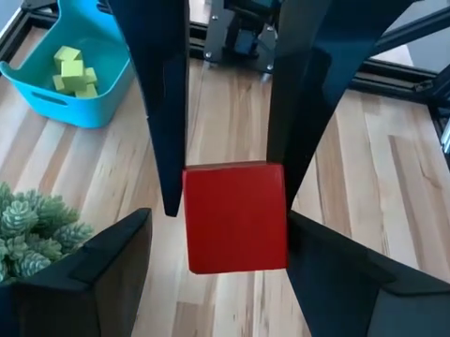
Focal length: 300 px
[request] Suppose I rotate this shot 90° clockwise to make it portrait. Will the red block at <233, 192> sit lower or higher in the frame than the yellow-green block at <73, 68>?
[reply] Lower
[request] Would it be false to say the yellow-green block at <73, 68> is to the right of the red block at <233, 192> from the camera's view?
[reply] Yes
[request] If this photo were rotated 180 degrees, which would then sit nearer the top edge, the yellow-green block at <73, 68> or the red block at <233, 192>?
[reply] The red block
